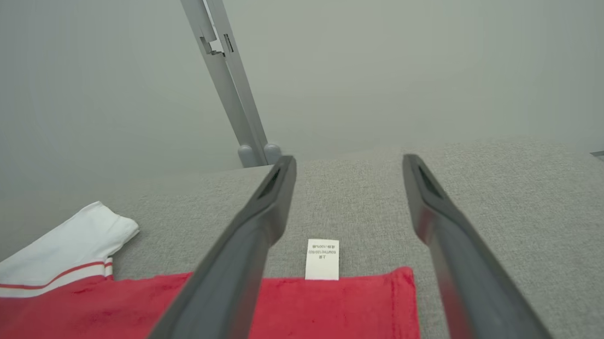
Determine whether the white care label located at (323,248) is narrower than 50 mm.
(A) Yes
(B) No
A
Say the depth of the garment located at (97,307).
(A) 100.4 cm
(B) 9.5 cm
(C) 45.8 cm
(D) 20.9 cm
D
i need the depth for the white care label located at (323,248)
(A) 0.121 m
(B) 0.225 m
B
